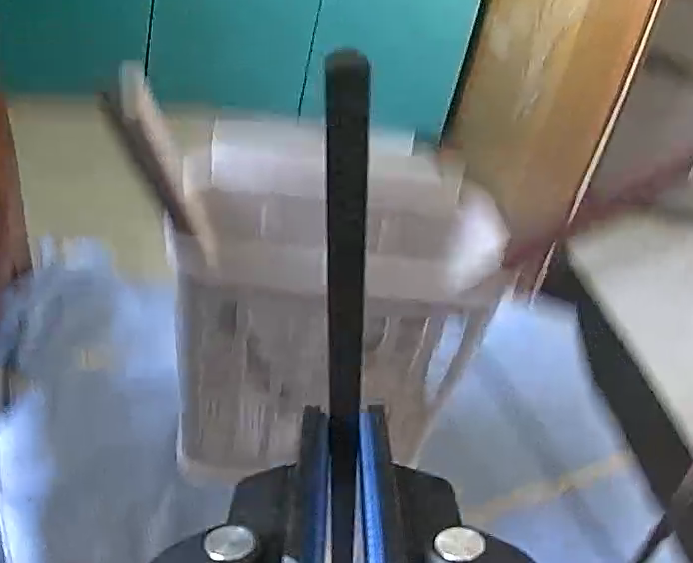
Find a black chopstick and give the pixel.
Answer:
(344, 227)

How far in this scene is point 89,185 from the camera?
1.28m

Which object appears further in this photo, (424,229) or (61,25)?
(61,25)

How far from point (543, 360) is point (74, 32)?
140.3 cm

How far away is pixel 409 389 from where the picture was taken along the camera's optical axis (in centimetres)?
29.2

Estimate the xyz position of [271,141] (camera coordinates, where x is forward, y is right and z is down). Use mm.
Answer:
(287, -35, -66)

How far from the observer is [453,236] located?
30.7 cm

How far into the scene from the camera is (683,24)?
56.91 inches

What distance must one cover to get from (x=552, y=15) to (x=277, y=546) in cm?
139.2

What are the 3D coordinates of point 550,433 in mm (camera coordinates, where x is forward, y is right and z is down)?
(383, 134, 100)

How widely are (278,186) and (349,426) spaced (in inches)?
7.78

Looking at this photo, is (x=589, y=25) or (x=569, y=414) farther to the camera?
(x=589, y=25)

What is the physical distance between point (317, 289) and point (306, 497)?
161 millimetres

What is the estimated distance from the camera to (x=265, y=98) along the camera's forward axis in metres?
1.59

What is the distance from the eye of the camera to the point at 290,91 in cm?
159.1

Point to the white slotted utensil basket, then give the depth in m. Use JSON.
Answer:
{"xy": [306, 279], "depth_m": 0.242}

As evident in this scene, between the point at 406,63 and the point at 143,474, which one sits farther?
the point at 406,63

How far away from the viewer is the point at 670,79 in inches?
61.17

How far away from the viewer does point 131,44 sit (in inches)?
55.60
